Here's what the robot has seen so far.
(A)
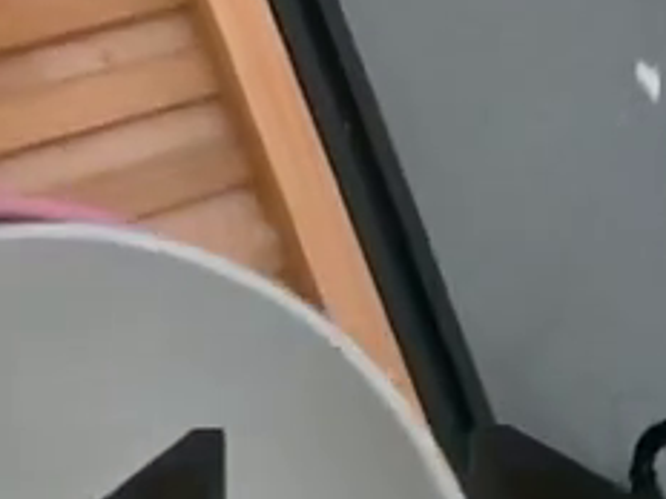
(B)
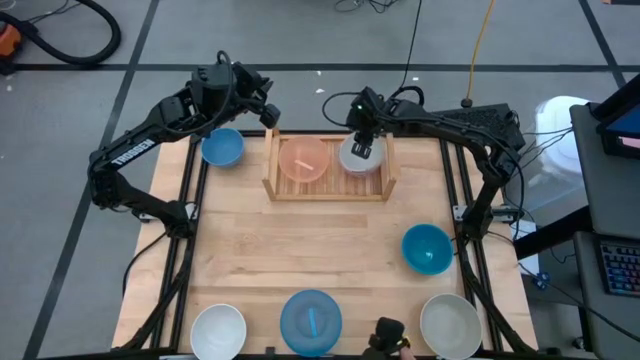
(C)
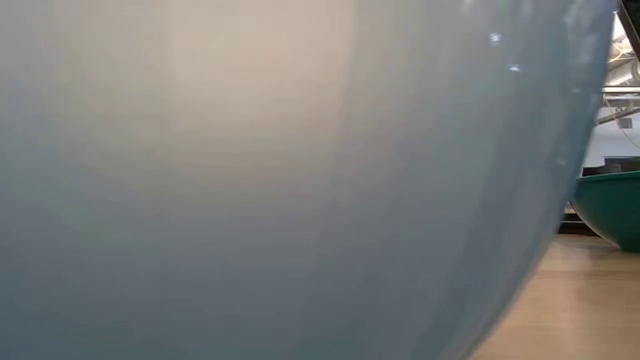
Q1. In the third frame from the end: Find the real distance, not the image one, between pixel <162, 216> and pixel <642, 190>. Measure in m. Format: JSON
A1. {"value_m": 1.21}

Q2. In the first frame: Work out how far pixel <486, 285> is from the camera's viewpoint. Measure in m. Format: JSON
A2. {"value_m": 1.24}

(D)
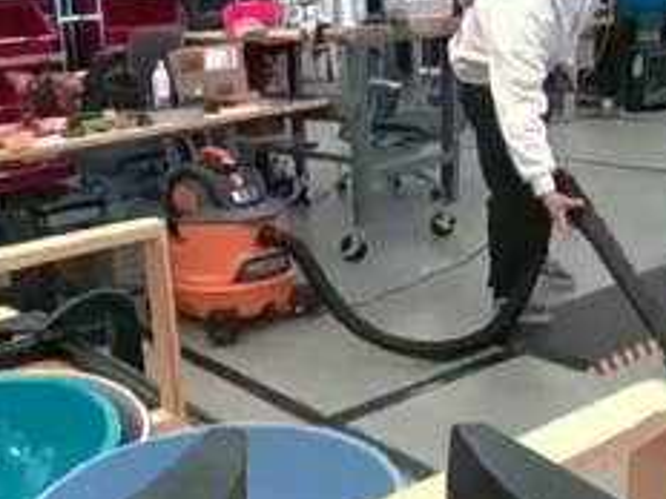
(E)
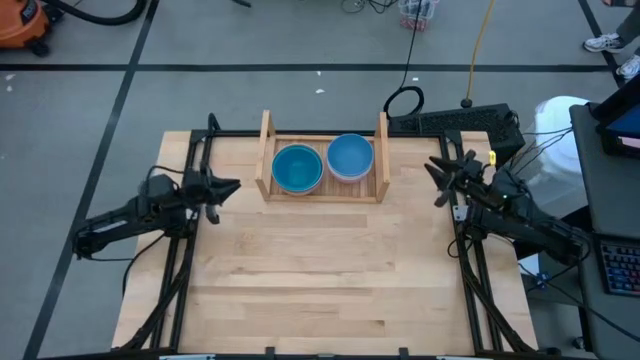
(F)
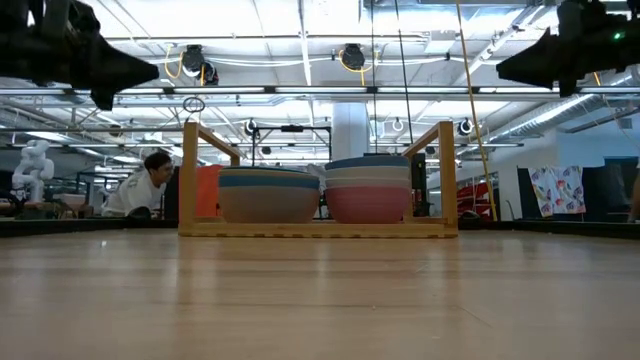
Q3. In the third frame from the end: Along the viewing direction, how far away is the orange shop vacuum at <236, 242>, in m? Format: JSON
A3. {"value_m": 3.17}

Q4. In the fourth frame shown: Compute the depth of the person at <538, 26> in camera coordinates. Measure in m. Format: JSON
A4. {"value_m": 2.72}

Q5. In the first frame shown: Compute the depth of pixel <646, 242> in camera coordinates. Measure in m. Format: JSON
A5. {"value_m": 1.35}

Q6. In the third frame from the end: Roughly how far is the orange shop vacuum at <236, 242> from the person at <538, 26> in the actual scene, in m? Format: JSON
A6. {"value_m": 1.18}

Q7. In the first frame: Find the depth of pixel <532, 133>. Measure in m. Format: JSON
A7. {"value_m": 1.31}

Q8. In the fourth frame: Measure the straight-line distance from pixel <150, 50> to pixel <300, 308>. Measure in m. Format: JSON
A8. {"value_m": 1.28}

